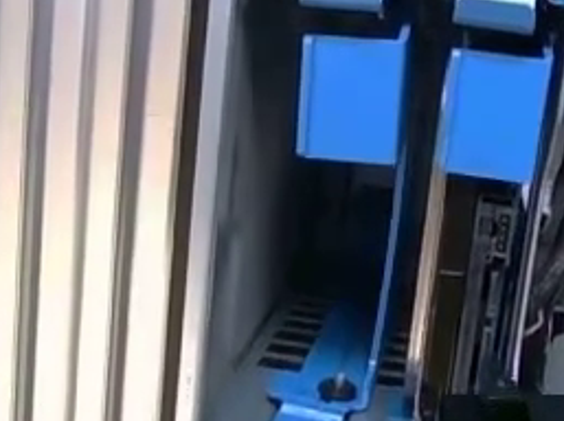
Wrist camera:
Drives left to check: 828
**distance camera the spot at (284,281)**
288 millimetres

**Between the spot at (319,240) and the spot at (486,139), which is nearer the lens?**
The spot at (486,139)

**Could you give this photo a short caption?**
Blue brackets in a metal housing

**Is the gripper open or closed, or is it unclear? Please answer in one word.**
Unclear

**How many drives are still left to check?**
There are 828 drives left to check.

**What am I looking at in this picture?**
It's a close-up of a metal housing with bright blue brackets over dark slots, a device with connectors at the right, and a pale ribbed surface at the left.

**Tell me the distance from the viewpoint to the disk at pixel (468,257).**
188 millimetres

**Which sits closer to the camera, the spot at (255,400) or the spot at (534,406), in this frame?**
The spot at (534,406)

